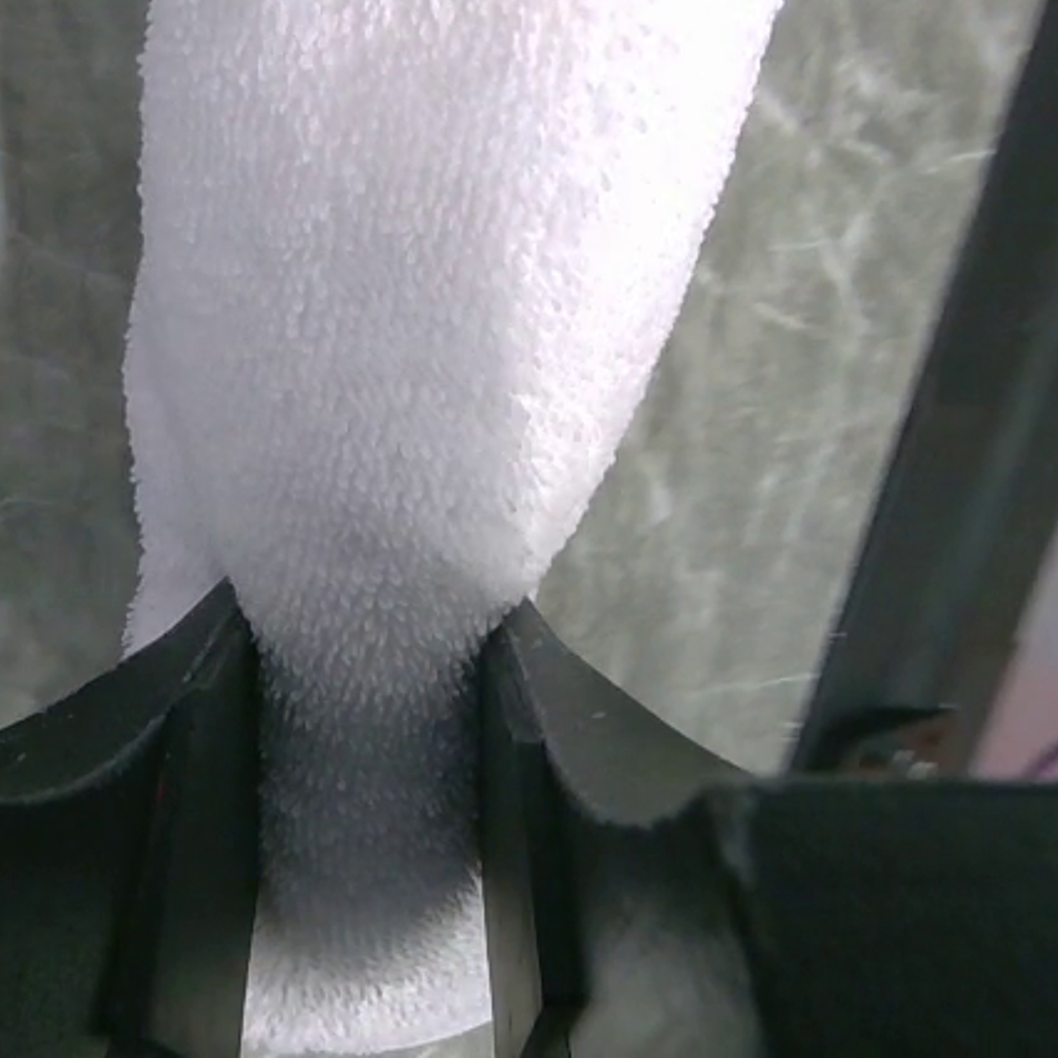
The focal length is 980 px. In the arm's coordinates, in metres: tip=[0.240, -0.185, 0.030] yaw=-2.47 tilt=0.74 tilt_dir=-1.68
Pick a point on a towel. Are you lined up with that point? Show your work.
Towel: at (448, 95)
Where the gripper would land if lowered vertically: (304, 520)
Error right in the image ≈ -0.012 m (measured parallel to the ground, though from here the point appears right of the landing spot)
Error up in the image ≈ 0.071 m
Image right, in the arm's axes = (cos(yaw), sin(yaw)) = (cos(-2.47), sin(-2.47)) = (-0.783, -0.622)
Image up, in the arm's axes = (-sin(yaw), cos(yaw)) = (0.622, -0.783)
Move = error right × image right + error up × image up = -0.012 × (-0.783, -0.622) + 0.071 × (0.622, -0.783) = (0.054, -0.048) m
Target = tip + move = (0.240, -0.185) + (0.054, -0.048) = (0.294, -0.233) m
Distance to move = √(0.054² + (-0.048)²) = 0.072 m
Lined up (within 0.02 m)? 0.072 ≥ 0.02, so no
